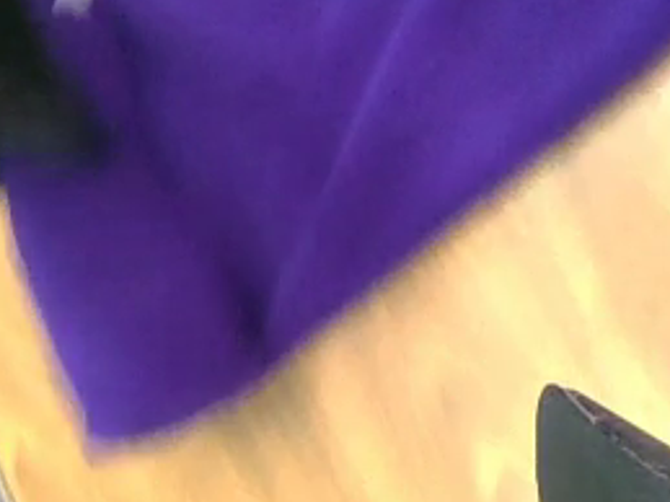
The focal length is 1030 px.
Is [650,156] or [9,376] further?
[9,376]

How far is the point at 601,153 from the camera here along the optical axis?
0.28 metres

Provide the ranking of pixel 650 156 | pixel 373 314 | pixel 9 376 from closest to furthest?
pixel 650 156 → pixel 373 314 → pixel 9 376

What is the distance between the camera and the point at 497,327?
300mm

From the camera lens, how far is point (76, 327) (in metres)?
0.32

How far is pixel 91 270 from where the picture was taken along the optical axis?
0.32 meters

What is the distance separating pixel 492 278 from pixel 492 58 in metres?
0.06

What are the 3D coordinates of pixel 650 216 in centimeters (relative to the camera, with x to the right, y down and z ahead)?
(8.5, -0.9, 28.0)

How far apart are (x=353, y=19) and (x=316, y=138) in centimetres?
3.8

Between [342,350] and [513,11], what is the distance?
114mm

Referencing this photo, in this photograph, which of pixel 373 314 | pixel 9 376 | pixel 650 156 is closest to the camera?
pixel 650 156

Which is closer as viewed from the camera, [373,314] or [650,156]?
[650,156]

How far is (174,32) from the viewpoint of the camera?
346 mm

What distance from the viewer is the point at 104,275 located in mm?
315

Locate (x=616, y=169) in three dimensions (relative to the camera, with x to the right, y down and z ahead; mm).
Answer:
(77, -22, 284)

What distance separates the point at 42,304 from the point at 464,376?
0.13 m

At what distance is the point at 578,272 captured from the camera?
289 millimetres

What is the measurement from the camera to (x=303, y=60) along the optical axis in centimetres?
32.5

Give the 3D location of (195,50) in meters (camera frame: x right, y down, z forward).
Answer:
(-0.047, -0.067, 0.342)

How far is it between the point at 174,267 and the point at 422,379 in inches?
3.31

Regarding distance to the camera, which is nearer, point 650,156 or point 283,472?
point 650,156

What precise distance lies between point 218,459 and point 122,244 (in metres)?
0.08

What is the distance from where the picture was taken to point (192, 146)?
1.129 feet
